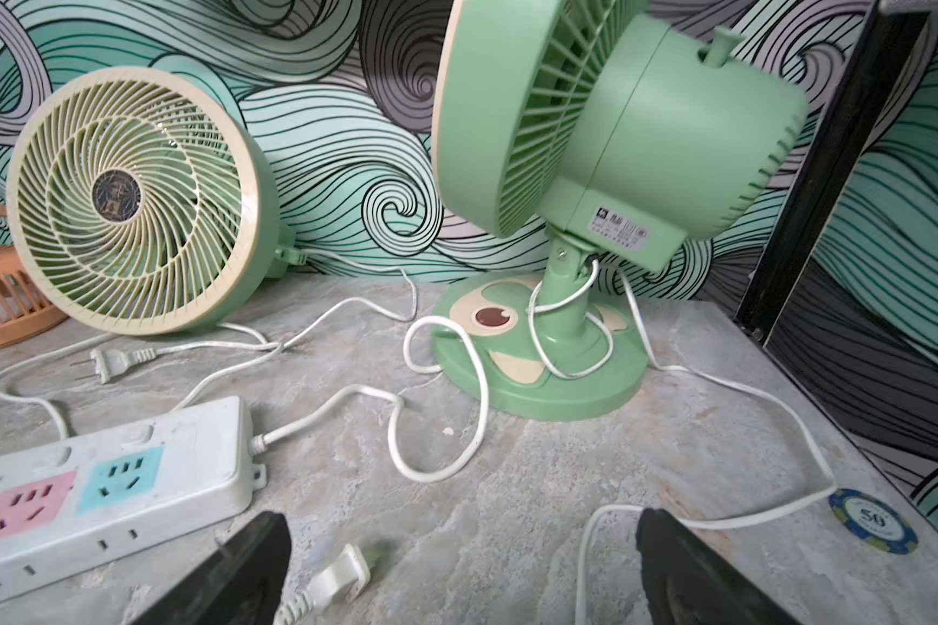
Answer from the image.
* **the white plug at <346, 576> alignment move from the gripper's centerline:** left by 6 cm; down by 11 cm
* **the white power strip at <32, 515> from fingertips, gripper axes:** left by 24 cm; down by 9 cm; forward by 7 cm
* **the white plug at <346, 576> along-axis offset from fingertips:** 5 cm
